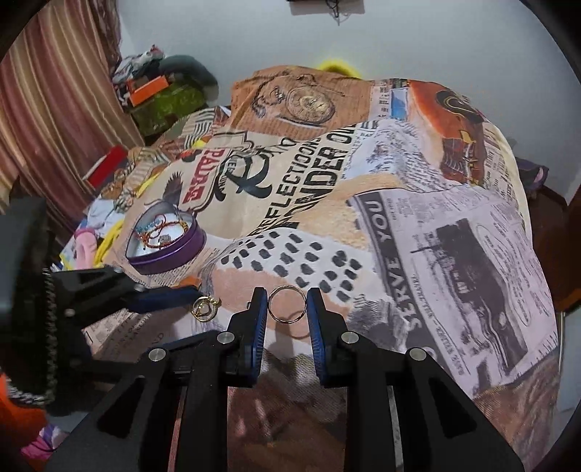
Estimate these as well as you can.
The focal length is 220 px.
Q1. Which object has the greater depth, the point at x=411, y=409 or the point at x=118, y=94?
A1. point at x=118, y=94

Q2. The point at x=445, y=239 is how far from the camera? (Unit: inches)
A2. 7.3

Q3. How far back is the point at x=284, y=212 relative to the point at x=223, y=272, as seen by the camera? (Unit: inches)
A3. 2.8

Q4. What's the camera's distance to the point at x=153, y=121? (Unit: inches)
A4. 50.7

